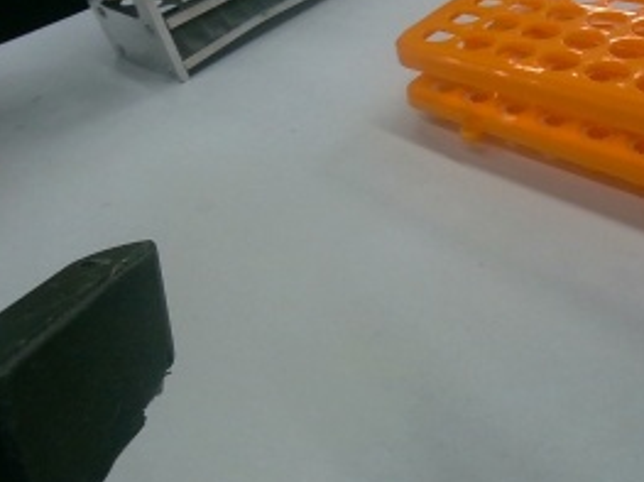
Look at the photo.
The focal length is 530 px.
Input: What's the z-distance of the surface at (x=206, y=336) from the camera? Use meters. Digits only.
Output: 0.227
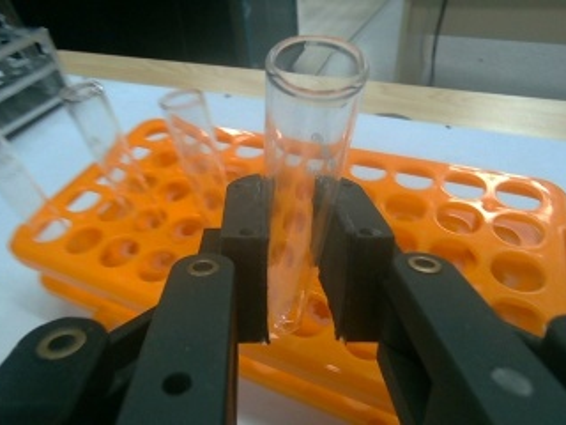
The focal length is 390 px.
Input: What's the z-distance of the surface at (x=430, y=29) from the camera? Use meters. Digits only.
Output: 1.328
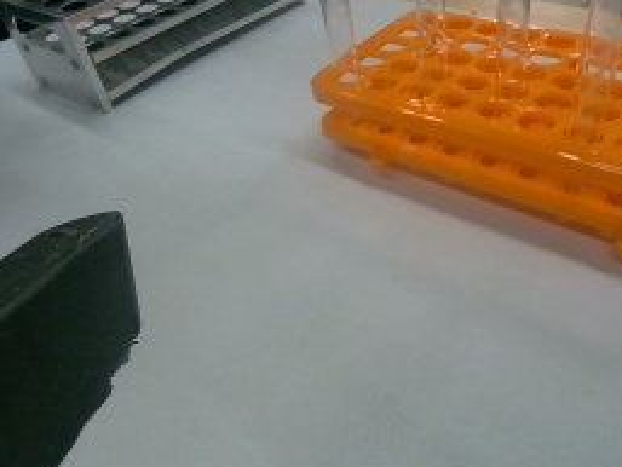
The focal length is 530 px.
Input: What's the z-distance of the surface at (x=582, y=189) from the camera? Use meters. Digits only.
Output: 0.241
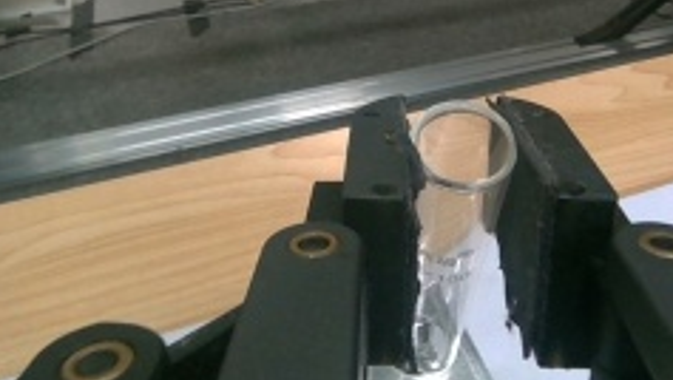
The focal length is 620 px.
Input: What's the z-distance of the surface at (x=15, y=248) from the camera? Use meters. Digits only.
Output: 0.301
